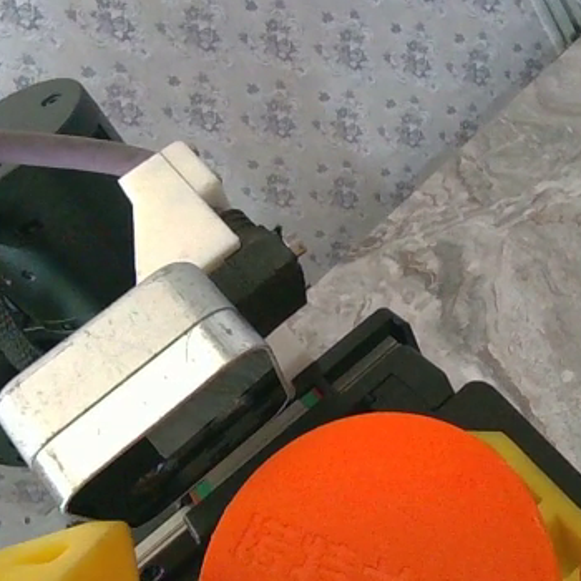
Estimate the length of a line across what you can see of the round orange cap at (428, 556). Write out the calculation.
True span ≈ 4.7 cm
Endpoints: (205, 556), (556, 556)
Apparent span = 556 - 205 = 351 px
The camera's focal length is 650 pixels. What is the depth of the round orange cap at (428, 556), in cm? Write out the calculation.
Depth = focal length × true span / apparent span = 650 × 4.7 / 351 = 8.7 cm
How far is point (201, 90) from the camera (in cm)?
71.9
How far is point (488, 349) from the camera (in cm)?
56.7
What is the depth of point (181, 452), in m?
0.12
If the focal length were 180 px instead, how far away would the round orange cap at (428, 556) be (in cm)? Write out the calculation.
Depth = focal length × true span / apparent span = 180 × 4.7 / 351 = 2.4 cm
